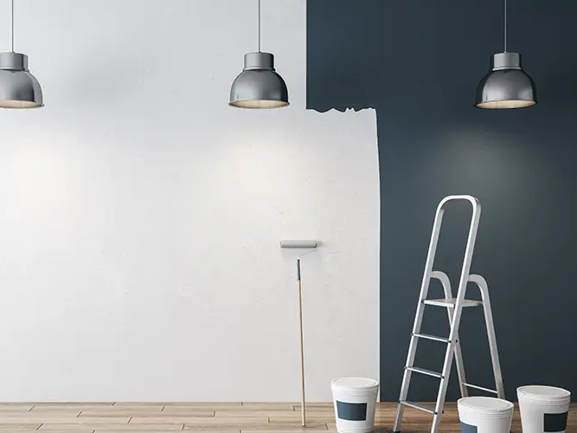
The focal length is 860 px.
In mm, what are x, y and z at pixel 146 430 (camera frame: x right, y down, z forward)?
(-715, 1079, 4328)

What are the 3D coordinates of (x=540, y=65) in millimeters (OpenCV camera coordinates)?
(1442, -865, 4992)

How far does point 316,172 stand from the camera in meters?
4.98

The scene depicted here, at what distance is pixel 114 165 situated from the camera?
492 cm

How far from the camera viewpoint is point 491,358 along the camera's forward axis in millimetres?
4531

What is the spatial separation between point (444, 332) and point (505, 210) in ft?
2.58

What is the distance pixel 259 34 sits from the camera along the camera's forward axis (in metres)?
4.96

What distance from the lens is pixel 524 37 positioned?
16.4ft

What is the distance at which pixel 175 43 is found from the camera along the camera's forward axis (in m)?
4.95

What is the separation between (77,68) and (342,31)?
1539mm

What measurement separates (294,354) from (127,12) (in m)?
2.19

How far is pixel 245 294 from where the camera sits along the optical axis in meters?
4.98

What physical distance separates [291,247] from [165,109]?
1.07m

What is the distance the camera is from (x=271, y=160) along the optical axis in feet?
16.3

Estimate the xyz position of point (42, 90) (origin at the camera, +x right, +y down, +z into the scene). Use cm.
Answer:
(-141, -72, 492)

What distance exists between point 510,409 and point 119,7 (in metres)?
3.04

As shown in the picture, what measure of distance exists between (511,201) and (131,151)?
7.24 ft

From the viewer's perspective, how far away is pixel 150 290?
16.3ft
